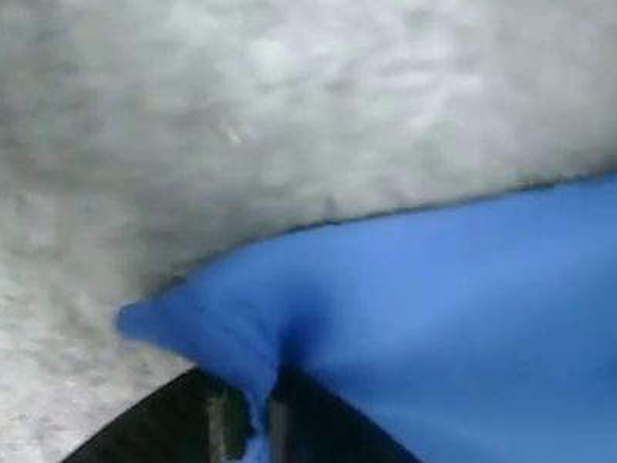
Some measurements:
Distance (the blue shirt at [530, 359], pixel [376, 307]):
2.4 cm
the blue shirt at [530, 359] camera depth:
10.2 cm
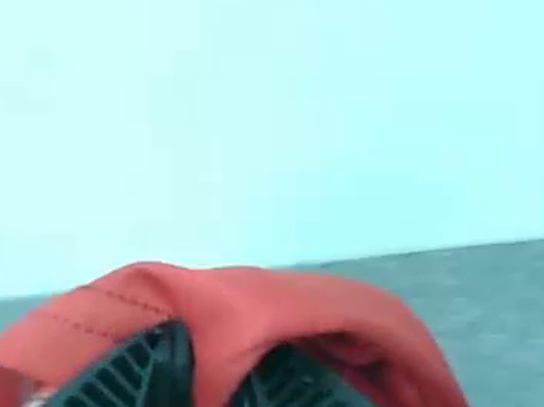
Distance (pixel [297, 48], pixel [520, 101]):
16.7 cm
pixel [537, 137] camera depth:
52.2 cm
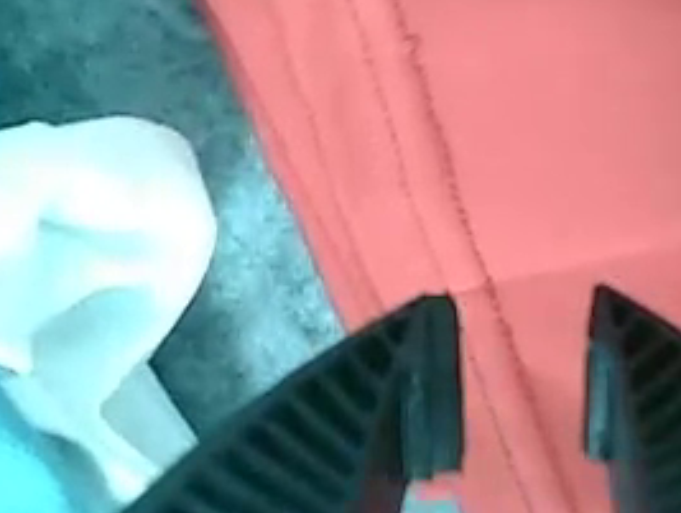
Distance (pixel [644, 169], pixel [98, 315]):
8.6 cm
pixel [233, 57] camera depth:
18.4 cm
